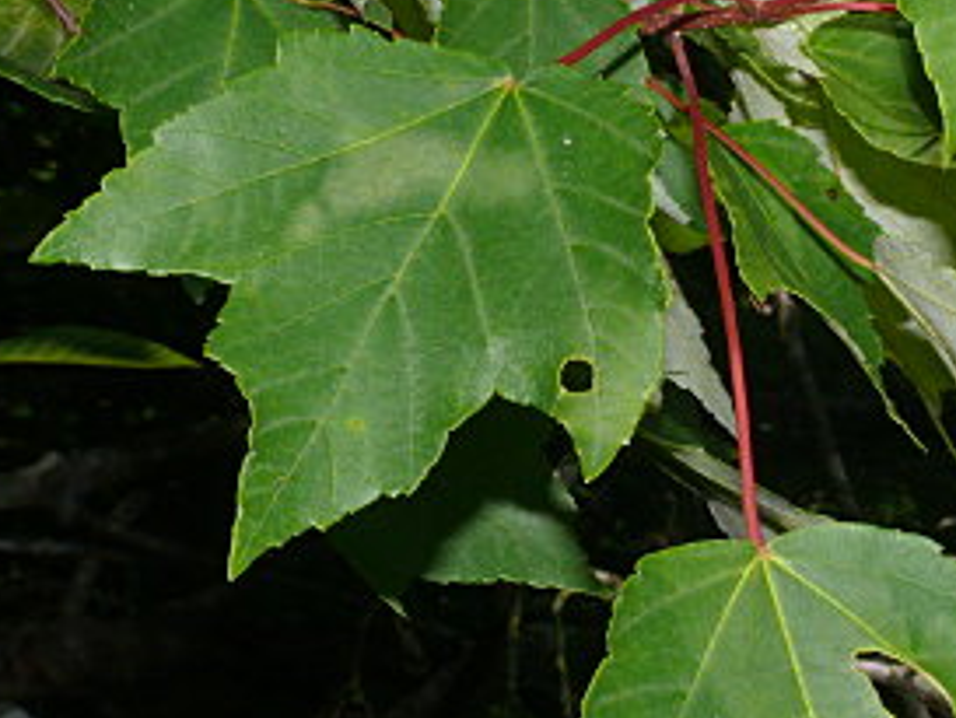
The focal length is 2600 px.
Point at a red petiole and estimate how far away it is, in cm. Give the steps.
Position in the image: (723, 288)
Edges: (684, 40), (761, 548)
Size in pixels = sqrt((761 - 684)^2 + (548 - 40)^2) = 514 px
Actual size ≈ 7.2 cm
Depth = focal length * actual size / size in pixels = 2600 * 7.2 / 514 = 36.4 cm
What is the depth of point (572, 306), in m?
0.332
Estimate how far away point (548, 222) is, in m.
0.336
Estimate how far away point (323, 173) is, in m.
0.333
